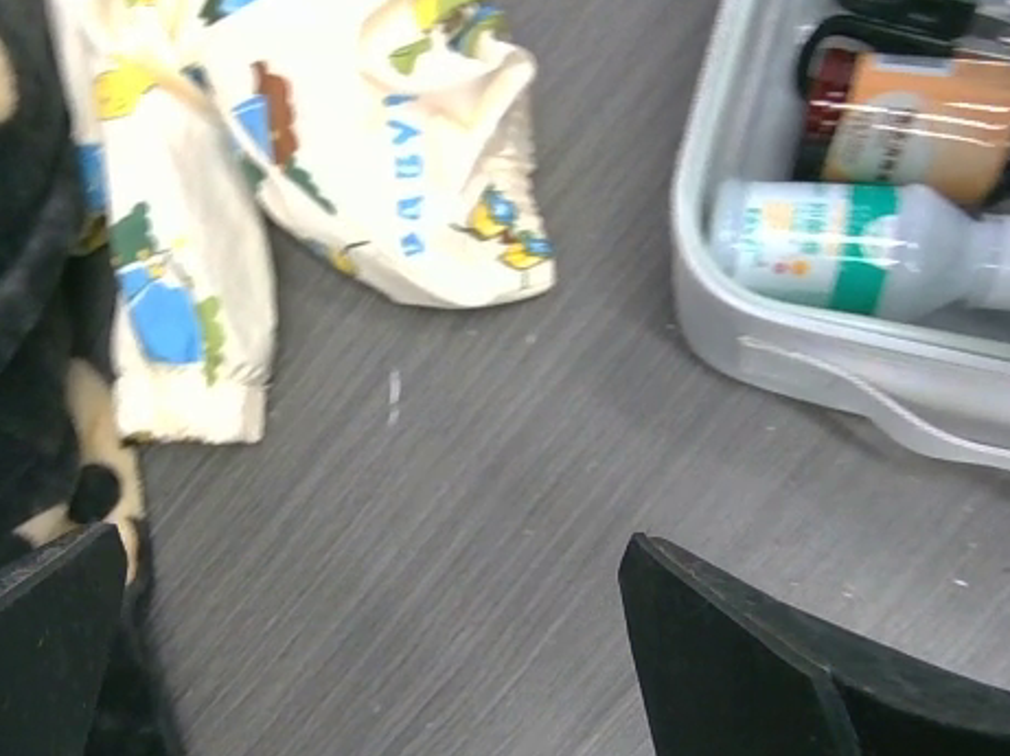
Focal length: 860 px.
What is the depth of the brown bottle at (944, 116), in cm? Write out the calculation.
True size ~ 4.0 cm
Edge pixels: (937, 188), (950, 57)
Apparent size = sqrt((950 - 937)**2 + (188 - 57)**2) = 132 px
Distance = focal length * true size / apparent size = 860 * 4.0 / 132 = 26.1 cm
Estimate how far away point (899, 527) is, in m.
0.29
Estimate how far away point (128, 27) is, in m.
0.35
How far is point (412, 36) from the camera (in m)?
0.32
